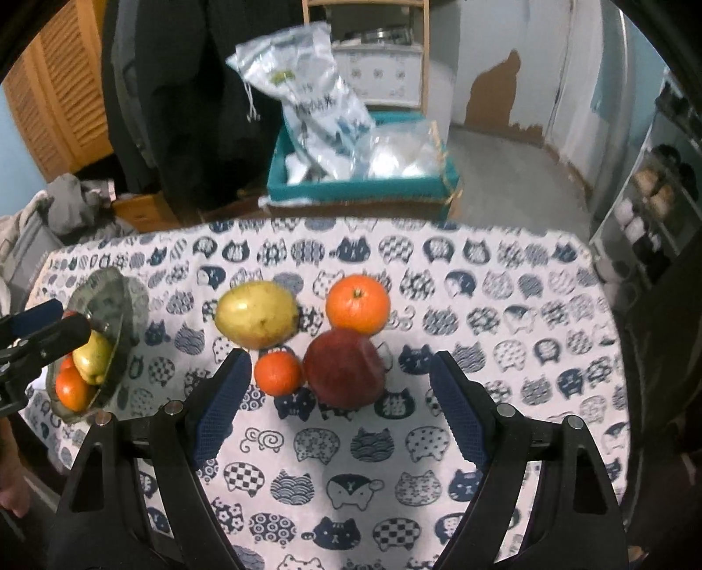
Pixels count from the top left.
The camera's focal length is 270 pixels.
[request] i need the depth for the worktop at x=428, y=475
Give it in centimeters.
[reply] 19.0 centimeters
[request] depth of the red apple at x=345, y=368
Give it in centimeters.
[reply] 20.2 centimeters
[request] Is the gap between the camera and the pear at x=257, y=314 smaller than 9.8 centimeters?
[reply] Nope
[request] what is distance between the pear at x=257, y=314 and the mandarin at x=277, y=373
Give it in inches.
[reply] 2.2 inches
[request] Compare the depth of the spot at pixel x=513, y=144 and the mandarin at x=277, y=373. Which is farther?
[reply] The spot at pixel x=513, y=144
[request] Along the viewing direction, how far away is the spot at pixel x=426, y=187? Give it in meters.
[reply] 0.441 meters
